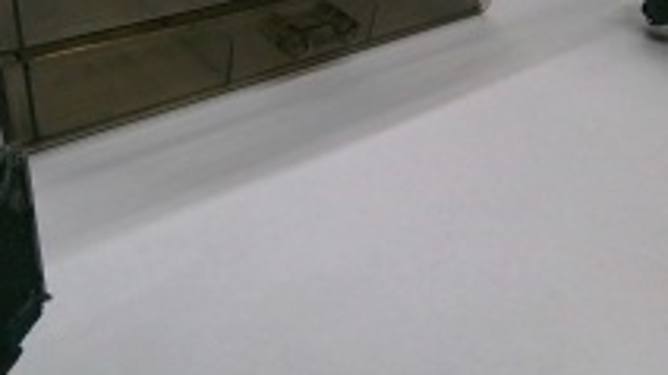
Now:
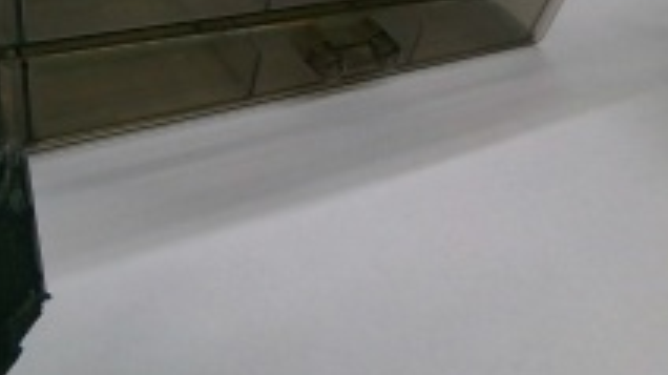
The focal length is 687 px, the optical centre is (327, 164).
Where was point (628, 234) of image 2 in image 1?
[584, 162]
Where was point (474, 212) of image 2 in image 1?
[443, 159]
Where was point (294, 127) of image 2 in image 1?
[271, 106]
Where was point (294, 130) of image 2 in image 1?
[272, 108]
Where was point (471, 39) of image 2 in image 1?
[421, 13]
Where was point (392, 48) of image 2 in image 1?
[351, 25]
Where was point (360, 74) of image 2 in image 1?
[325, 53]
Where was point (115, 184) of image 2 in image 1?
[117, 169]
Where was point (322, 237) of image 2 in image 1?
[310, 193]
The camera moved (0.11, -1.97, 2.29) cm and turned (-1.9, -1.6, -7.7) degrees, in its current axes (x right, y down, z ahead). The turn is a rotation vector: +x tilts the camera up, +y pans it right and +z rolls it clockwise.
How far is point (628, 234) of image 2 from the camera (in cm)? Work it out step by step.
In image 1: (584, 162)
Lens distortion: small
With the camera's turn undone = (584, 162) rotated by (1.9, 1.6, 7.7) degrees = (605, 175)
Shift in y = 175 - 234 = -59 px
Pixels from centre = 175 - 164 = 11 px
Depth = (focal length * move down - pixels from centre * move ahead) / shift = (687 * (-1.97) - 11 * 2.29) / (-59) = (-1353.39 - 25.19) / (-59) = -1378.58 / (-59) = 23.4 cm
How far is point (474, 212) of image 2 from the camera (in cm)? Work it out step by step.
In image 1: (443, 159)
Lens distortion: small
With the camera's turn undone = (443, 159) rotated by (1.9, 1.6, 7.7) degrees = (464, 153)
Shift in y = 153 - 212 = -59 px
Pixels from centre = 153 - 164 = -11 px
Depth = (focal length * move down - pixels from centre * move ahead) / shift = (687 * (-1.97) - (-11) * 2.29) / (-59) = (-1353.39 - (-25.19)) / (-59) = -1328.2 / (-59) = 22.5 cm
